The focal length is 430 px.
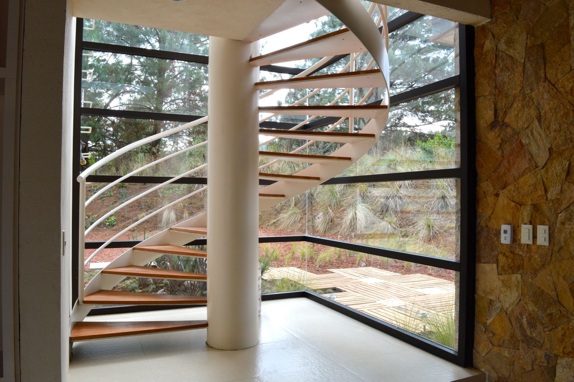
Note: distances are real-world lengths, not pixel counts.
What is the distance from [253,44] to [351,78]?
0.97 m

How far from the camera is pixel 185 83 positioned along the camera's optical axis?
15.2 feet

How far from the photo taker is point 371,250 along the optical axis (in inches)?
161

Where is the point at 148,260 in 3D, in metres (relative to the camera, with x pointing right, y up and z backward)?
(-1.30, -0.65, -4.01)

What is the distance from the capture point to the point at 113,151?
440 cm

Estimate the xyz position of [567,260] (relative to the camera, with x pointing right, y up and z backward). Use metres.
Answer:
(1.58, -0.39, -2.41)

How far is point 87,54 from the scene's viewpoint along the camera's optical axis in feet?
14.1

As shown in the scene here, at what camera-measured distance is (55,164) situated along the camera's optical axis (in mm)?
1827

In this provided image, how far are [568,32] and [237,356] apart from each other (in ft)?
10.0

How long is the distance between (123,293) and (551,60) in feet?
11.9

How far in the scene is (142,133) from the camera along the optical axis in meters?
4.49

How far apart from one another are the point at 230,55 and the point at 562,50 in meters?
2.29

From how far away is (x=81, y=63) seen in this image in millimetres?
4211

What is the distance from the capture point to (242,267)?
11.3 feet

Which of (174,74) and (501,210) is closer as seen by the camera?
(501,210)

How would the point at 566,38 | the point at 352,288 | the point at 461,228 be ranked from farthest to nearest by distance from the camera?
the point at 352,288
the point at 461,228
the point at 566,38

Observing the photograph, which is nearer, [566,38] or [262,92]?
[566,38]

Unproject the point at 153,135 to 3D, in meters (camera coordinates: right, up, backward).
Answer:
(-1.18, 0.48, -3.77)

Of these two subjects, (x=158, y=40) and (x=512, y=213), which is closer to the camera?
(x=512, y=213)

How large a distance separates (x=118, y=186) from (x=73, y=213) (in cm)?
49

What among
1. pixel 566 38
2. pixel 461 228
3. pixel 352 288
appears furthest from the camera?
pixel 352 288

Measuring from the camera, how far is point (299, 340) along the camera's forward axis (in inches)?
142

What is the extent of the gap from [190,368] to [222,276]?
0.72m
